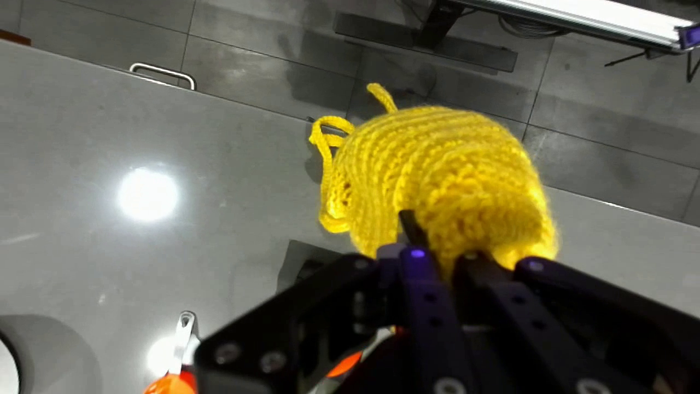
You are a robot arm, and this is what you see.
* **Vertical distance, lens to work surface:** 0.497 m.
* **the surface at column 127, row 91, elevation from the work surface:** 0.000 m.
